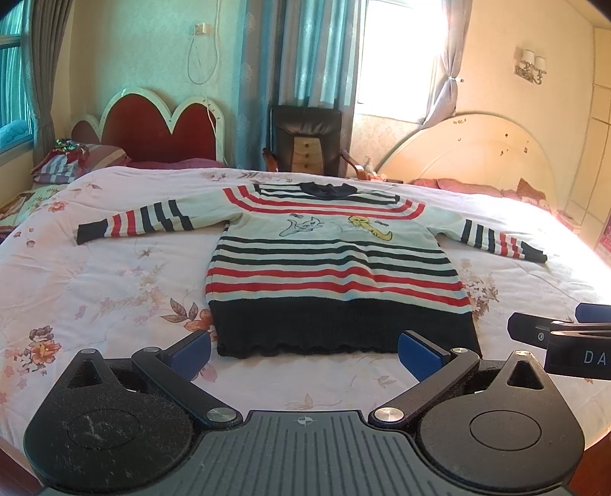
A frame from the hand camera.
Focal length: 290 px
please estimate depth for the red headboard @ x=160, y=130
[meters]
1.669
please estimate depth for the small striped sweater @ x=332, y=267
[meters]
0.453
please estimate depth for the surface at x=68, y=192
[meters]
0.563
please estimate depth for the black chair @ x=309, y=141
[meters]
1.615
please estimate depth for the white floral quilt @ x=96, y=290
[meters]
0.359
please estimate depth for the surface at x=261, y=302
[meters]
0.379
